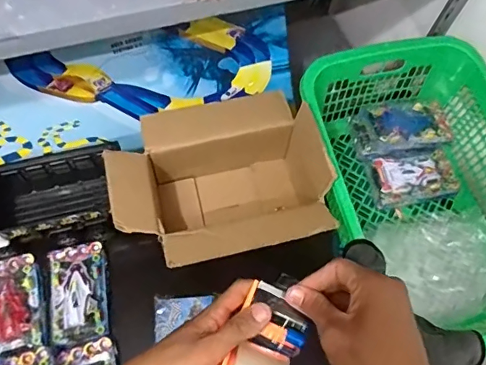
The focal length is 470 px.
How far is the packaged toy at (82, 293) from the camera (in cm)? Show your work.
Opposite edges: (77, 245), (79, 343)
Real span: about 17.1 cm
Apparent span = sqrt((79 - 77)^2 + (343 - 245)^2) = 98 px
Depth = focal length * real span / apparent span = 470 * 17.1 / 98 = 82.0 cm
